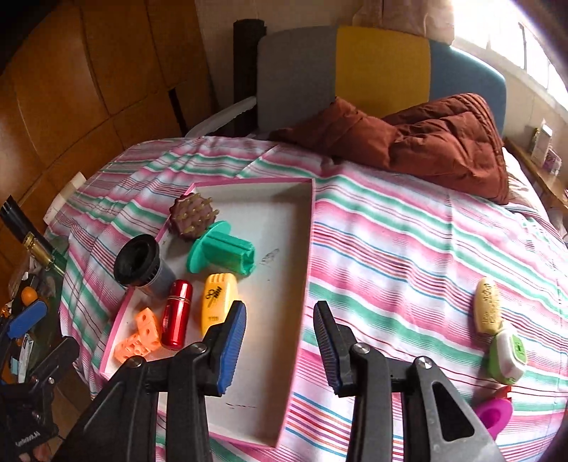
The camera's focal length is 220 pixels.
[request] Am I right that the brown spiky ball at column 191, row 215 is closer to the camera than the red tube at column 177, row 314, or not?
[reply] No
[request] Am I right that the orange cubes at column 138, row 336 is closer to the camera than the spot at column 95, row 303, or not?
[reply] Yes
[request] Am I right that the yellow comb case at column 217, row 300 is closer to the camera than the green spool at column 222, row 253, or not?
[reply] Yes
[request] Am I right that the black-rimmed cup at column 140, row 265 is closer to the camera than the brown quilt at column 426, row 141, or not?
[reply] Yes
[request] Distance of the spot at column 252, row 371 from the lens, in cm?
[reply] Roughly 16.8 cm
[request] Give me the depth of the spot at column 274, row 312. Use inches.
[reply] Roughly 7.9 in
